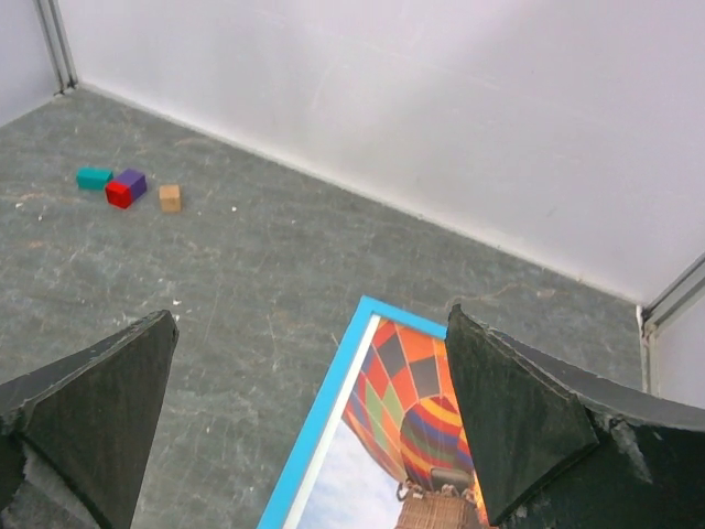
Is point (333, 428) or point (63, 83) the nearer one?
point (333, 428)
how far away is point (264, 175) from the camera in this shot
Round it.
approx. 83 centimetres
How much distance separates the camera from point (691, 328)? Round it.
approx. 69 centimetres
